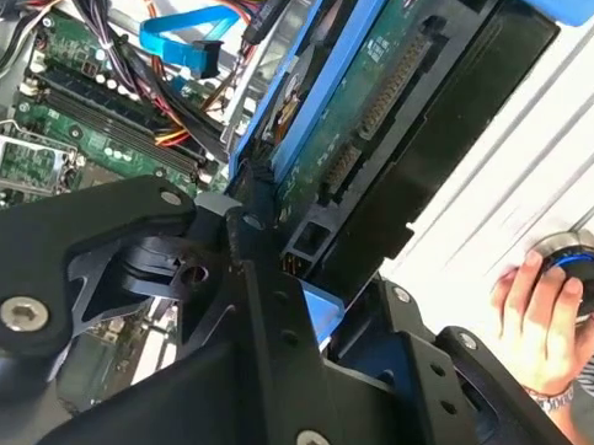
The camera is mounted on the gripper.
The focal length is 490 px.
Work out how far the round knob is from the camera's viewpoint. 447 mm
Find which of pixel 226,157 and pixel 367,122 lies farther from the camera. pixel 226,157
